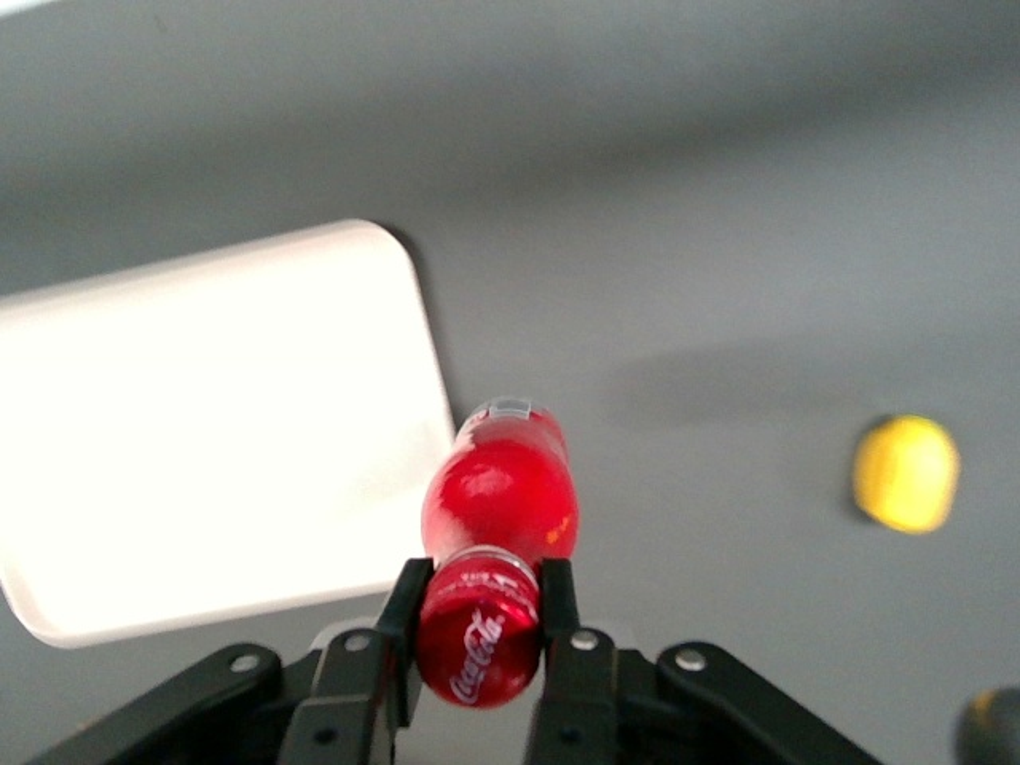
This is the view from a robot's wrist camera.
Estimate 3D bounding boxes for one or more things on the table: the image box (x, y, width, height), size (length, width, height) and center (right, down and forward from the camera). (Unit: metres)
yellow plastic cap: [853, 414, 106, 120]; [0.077, 0.053, 0.034]; [0.275, 0.062, 0.419] m

